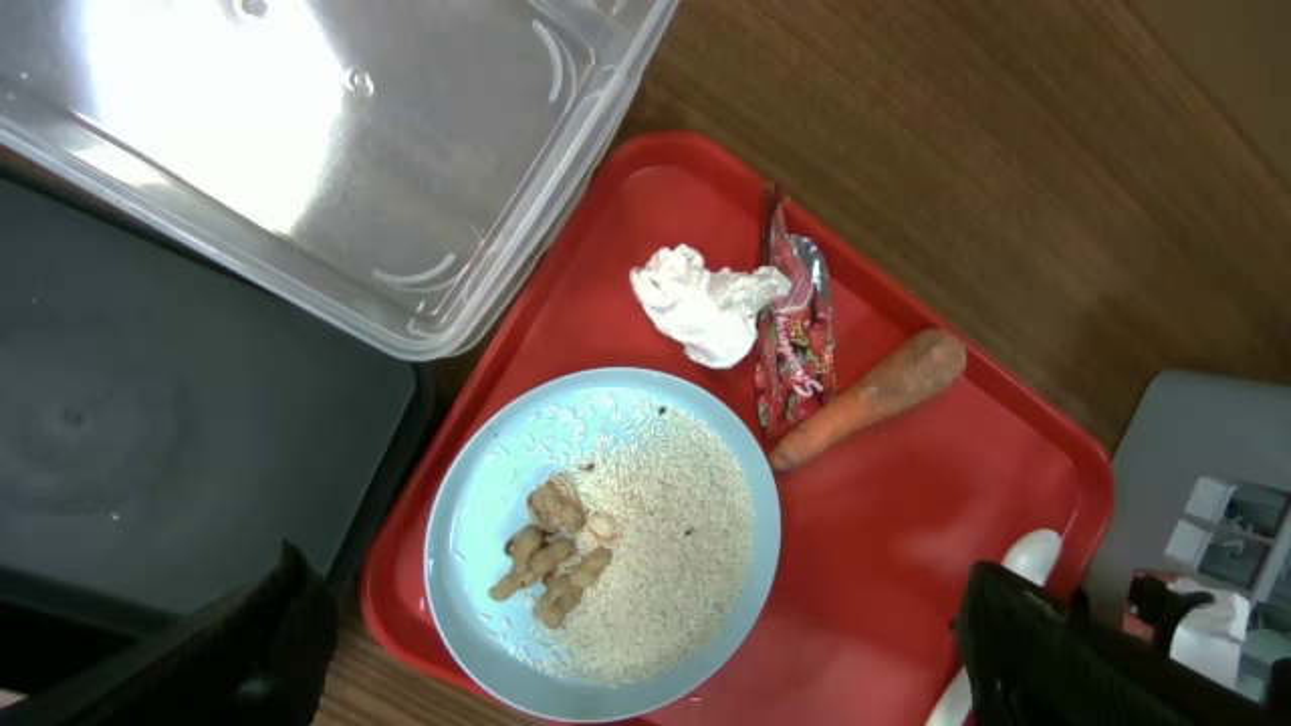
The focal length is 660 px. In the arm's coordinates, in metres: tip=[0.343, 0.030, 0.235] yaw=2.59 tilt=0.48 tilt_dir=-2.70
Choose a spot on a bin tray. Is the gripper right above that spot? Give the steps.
Bin tray: pixel (140, 464)
Going straight down, the gripper lands at: (511, 407)
Gap right in the picture ≈ -0.160 m
Gap up in the picture ≈ -0.024 m
Picture right, in the arm's axes = (cos(yaw), sin(yaw)) = (cos(2.59), sin(2.59)) = (-0.852, 0.524)
Picture up, in the arm's axes = (-sin(yaw), cos(yaw)) = (-0.524, -0.852)
Move = gap right × picture right + gap up × picture up = -0.160 × (-0.852, 0.524) + (-0.024) × (-0.524, -0.852) = (0.149, -0.063) m
Target = tip + move = (0.343, 0.030) + (0.149, -0.063) = (0.492, -0.033) m
Length of the move = √(0.149² + (-0.063)²) = 0.162 m
Lined up (within 0.02 m)? 0.162 ≥ 0.02, so no
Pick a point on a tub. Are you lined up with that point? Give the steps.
Tub: pixel (303, 140)
Going straight down, the gripper lands at: (511, 407)
Gap right in the picture ≈ -0.092 m
Gap up in the picture ≈ 0.123 m
Picture right, in the arm's axes = (cos(yaw), sin(yaw)) = (cos(2.59), sin(2.59)) = (-0.852, 0.524)
Picture up, in the arm's axes = (-sin(yaw), cos(yaw)) = (-0.524, -0.852)
Move = gap right × picture right + gap up × picture up = -0.092 × (-0.852, 0.524) + 0.123 × (-0.524, -0.852) = (0.014, -0.153) m
Target = tip + move = (0.343, 0.030) + (0.014, -0.153) = (0.357, -0.123) m
Length of the move = √(0.014² + (-0.153)²) = 0.154 m
Lined up (within 0.02 m)? 0.154 ≥ 0.02, so no
